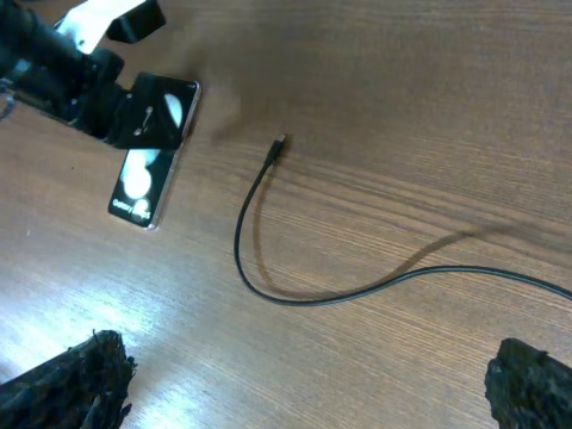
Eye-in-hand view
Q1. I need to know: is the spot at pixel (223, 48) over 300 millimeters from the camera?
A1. Yes.

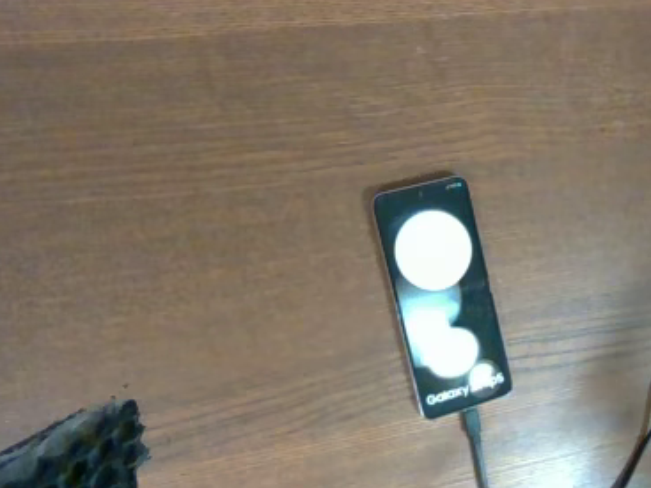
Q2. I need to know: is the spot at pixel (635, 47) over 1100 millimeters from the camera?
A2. No.

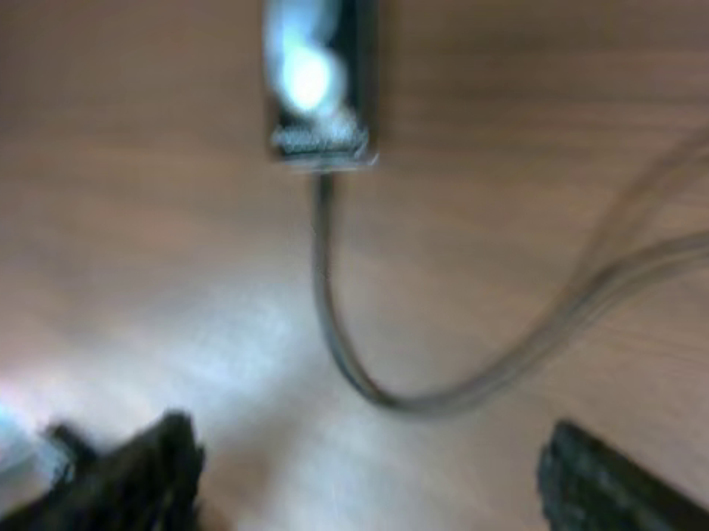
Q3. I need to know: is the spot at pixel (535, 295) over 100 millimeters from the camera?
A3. Yes.

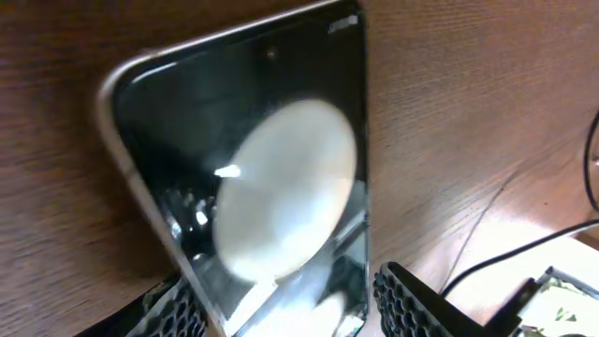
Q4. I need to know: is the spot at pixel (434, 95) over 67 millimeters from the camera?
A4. Yes.

